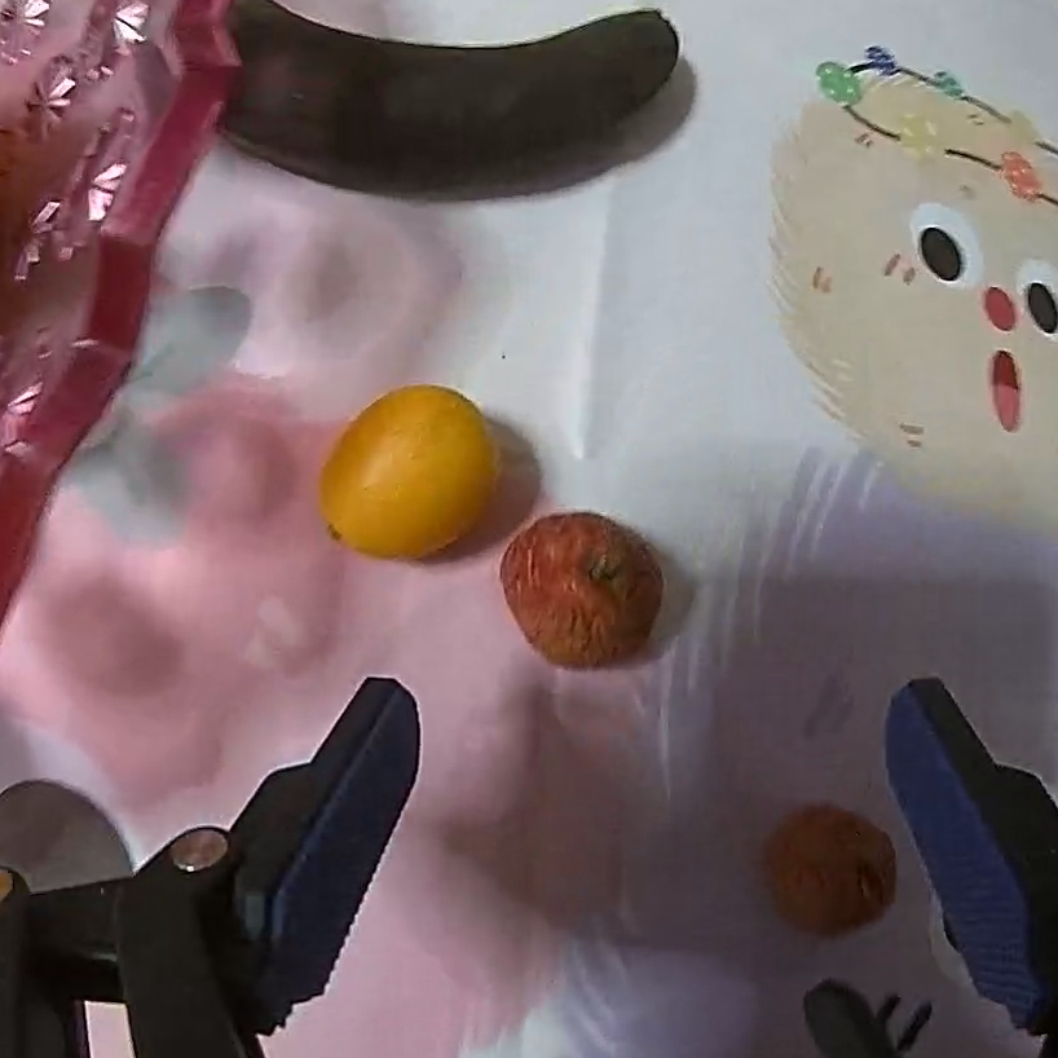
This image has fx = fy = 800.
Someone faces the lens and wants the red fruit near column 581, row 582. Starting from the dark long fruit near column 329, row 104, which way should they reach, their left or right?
left
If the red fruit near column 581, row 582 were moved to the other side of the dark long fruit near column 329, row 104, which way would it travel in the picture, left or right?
left
